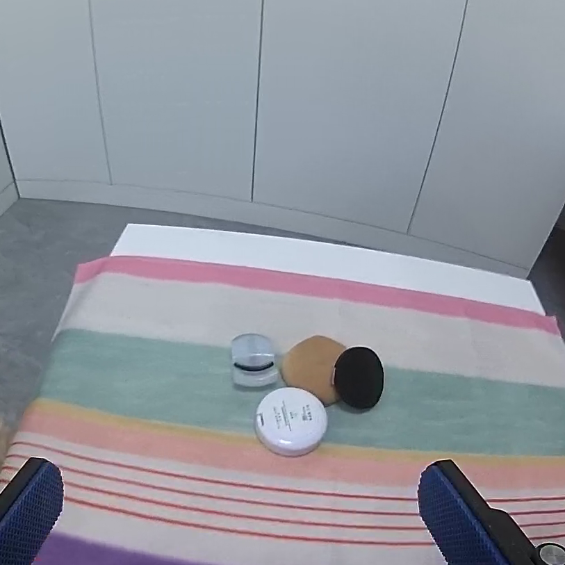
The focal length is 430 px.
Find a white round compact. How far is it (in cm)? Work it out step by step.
Pixel: (291, 421)
Opposite edges: (257, 407), (324, 436)
Size in pixels = √((324 − 257)² + (436 − 407)²) = 73 px
True size ≈ 5.7 cm
Depth = focal length × true size ÷ size in pixels = 430 × 5.7 ÷ 73 = 33.6 cm
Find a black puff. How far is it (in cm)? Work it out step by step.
Pixel: (357, 377)
Opposite edges: (358, 347), (358, 411)
Size in pixels = 411 − 347 = 64 px
True size ≈ 5.3 cm
Depth = focal length × true size ÷ size in pixels = 430 × 5.3 ÷ 64 = 35.6 cm
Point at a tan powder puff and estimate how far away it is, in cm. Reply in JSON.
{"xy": [310, 361], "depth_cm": 36.4}
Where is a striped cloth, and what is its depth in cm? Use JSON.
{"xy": [310, 538], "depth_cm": 28.0}
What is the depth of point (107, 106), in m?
1.076
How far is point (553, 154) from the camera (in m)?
0.820
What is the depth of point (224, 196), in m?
1.239
